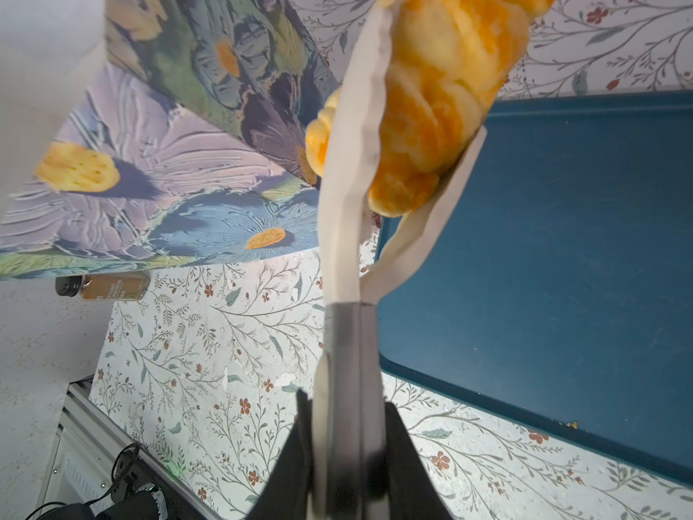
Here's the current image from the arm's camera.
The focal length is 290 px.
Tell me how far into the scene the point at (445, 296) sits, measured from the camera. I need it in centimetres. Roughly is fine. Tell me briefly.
Along the camera's viewing axis, the point at (445, 296) is 29 cm out.
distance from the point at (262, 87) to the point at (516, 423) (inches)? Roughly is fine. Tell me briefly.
Between the point at (262, 87) and the point at (516, 423), the distance is 12 in.
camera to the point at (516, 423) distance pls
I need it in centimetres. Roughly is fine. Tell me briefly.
From the viewpoint of this photo, the point at (516, 423) is 24 cm away.
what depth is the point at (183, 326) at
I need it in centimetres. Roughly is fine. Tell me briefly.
Seen from the camera, the point at (183, 326) lies at a depth of 45 cm.
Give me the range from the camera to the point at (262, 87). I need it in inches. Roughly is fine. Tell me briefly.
The camera is separated from the point at (262, 87) by 7 in.
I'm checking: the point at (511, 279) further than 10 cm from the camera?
Yes
